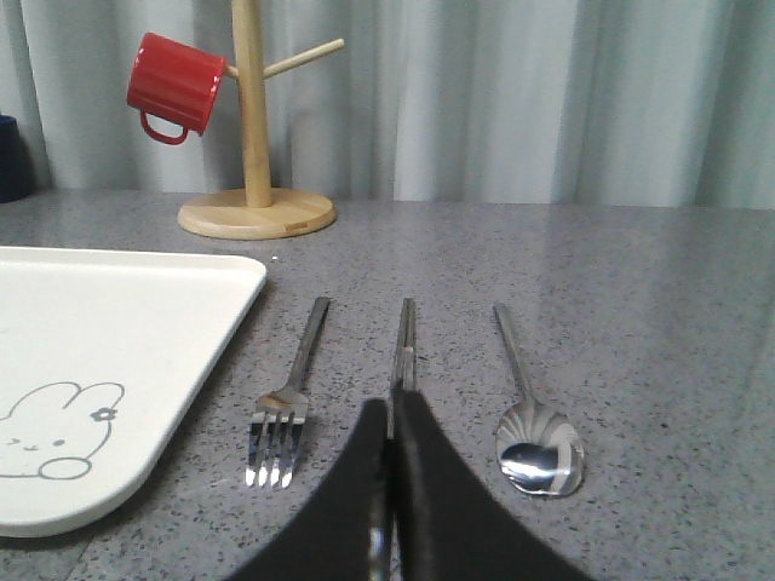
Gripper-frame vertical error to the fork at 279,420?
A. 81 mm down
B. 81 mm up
A. 81 mm down
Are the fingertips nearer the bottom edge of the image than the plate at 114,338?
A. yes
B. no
A. yes
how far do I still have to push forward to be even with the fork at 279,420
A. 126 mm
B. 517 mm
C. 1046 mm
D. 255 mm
A. 126 mm
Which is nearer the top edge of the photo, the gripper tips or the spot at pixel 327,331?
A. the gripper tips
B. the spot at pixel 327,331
B. the spot at pixel 327,331
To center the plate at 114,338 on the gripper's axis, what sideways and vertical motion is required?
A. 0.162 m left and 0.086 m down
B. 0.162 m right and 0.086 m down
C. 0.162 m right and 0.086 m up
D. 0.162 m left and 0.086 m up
A. 0.162 m left and 0.086 m down
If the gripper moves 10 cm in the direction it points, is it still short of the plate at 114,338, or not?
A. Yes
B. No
A. Yes
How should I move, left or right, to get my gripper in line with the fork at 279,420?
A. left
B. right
A. left
